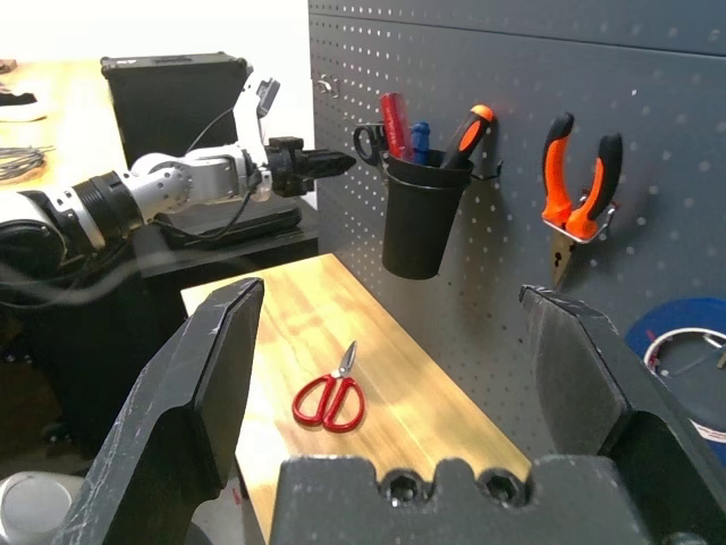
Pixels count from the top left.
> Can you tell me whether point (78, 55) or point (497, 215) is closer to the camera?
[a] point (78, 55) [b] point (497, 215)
b
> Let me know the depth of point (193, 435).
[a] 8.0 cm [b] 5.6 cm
a
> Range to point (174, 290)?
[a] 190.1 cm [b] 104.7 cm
b
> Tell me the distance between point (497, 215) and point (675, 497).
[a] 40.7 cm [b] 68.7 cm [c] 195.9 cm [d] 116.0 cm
a
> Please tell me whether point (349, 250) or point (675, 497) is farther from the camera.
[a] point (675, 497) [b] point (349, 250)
b
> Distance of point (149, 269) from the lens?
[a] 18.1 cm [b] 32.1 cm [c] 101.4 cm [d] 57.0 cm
c
